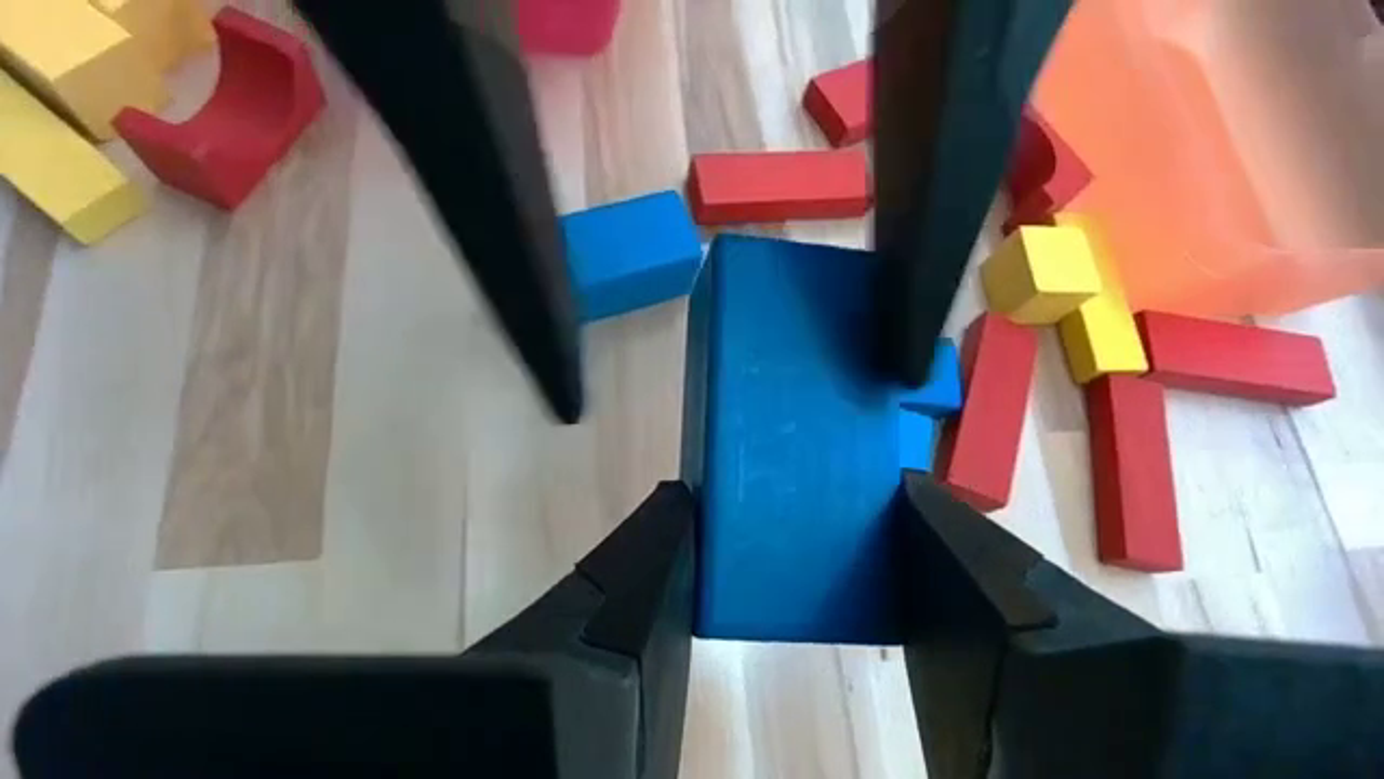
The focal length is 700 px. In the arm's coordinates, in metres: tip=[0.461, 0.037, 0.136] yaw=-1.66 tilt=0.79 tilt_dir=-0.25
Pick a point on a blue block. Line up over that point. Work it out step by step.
Blue block: at (790, 464)
Going straight down, the gripper lands at: (769, 512)
Gap right in the image ≈ 0.000 m
Gap up in the image ≈ 0.004 m
Image right, in the arm's axes = (cos(yaw), sin(yaw)) = (cos(-1.66), sin(-1.66)) = (-0.089, -0.996)
Image up, in the arm's axes = (-sin(yaw), cos(yaw)) = (0.996, -0.089)
Move = gap right × image right + gap up × image up = 0.000 × (-0.089, -0.996) + 0.004 × (0.996, -0.089) = (0.004, 0.000) m
Goal = tip + move = (0.461, 0.037) + (0.004, 0.000) = (0.465, 0.037) m
Length of the move = √(0.004² + 0.000²) = 0.004 m
Lined up before the move (within 0.02 m)? 0.004 < 0.02, so yes
